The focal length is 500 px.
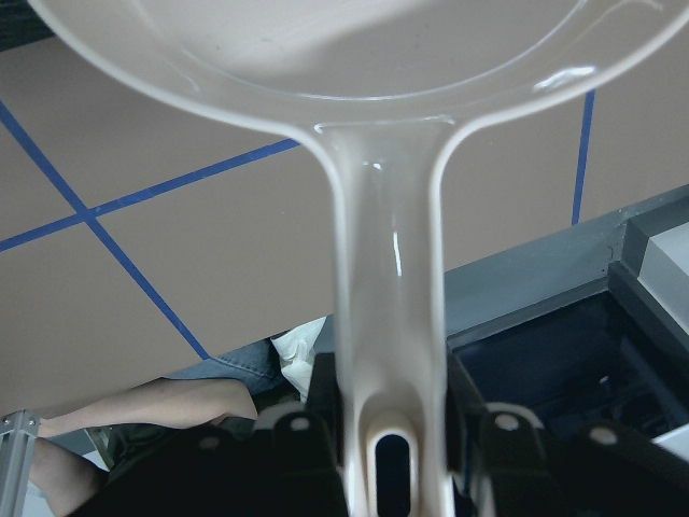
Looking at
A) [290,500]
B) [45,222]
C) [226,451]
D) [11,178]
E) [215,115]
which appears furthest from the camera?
[45,222]

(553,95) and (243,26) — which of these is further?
(243,26)

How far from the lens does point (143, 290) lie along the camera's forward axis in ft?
1.668

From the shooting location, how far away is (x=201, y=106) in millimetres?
137

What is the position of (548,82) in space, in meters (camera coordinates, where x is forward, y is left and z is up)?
(0.159, -0.062, 0.055)

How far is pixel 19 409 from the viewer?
1.896ft

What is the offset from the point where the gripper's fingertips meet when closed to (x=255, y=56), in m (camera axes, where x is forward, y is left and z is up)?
(0.022, 0.047, 0.111)

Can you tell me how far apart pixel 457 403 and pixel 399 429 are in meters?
0.020

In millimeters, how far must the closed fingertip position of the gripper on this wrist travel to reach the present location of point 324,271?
404

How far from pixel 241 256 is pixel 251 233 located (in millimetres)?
31

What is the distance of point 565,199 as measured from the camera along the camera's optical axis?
1.923ft

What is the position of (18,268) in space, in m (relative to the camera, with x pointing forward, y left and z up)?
(0.453, 0.302, -0.010)

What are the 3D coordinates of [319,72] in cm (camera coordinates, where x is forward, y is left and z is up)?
(18.4, 1.2, 6.8)

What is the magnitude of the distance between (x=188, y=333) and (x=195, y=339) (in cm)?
1.4

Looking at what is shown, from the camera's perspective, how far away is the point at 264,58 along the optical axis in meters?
0.182

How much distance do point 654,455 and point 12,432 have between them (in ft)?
2.195

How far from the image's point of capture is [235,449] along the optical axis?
103mm

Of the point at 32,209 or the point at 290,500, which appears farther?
the point at 32,209

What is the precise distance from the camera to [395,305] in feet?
0.457

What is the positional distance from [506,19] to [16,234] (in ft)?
1.403

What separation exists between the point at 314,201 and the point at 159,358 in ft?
0.879

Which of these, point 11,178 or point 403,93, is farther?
point 11,178

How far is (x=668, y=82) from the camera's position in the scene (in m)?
0.509

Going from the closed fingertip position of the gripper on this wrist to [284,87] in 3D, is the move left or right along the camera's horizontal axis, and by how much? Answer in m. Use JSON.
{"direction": "left", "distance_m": 0.036}

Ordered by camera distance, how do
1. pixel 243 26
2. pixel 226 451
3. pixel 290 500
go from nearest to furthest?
pixel 290 500, pixel 226 451, pixel 243 26

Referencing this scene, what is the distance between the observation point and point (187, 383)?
895mm

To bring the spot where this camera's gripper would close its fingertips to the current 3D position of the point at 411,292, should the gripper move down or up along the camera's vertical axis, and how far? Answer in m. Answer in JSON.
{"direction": "up", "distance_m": 0.029}
